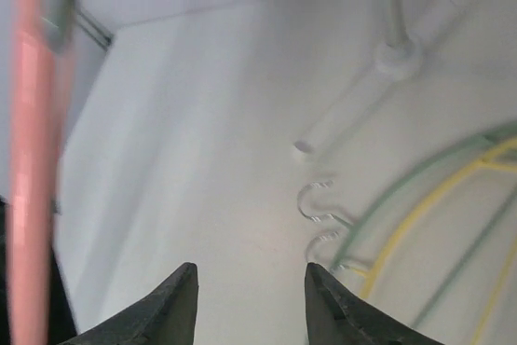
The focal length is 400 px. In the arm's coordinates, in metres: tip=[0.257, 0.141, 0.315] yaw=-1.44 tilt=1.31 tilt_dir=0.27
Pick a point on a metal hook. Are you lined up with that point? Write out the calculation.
Metal hook: pixel (314, 186)
Where the gripper would land if it went straight down: (395, 343)
Offset right in the picture ≈ -0.077 m
Offset up in the picture ≈ 0.197 m
Picture right, in the arm's axes = (cos(yaw), sin(yaw)) = (cos(-1.44), sin(-1.44)) = (0.130, -0.991)
Picture up, in the arm's axes = (-sin(yaw), cos(yaw)) = (0.991, 0.130)
Move = offset right · picture right + offset up · picture up = -0.077 · (0.130, -0.991) + 0.197 · (0.991, 0.130) = (0.185, 0.102) m
Target = tip + move = (0.257, 0.141) + (0.185, 0.102) = (0.442, 0.243) m
Distance to move = √(0.185² + 0.102²) = 0.211 m
Lined up (within 0.02 m)? 0.211 ≥ 0.02, so no
